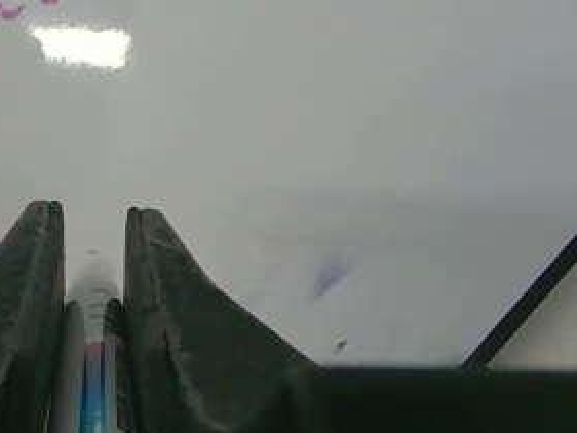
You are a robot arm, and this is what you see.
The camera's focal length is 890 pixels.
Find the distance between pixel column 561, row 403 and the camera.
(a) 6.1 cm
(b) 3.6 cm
(b) 3.6 cm
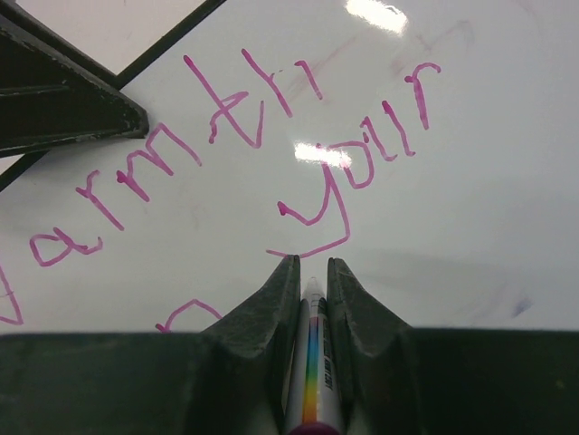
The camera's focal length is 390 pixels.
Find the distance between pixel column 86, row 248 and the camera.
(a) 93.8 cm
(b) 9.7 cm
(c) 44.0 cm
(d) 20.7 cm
(d) 20.7 cm
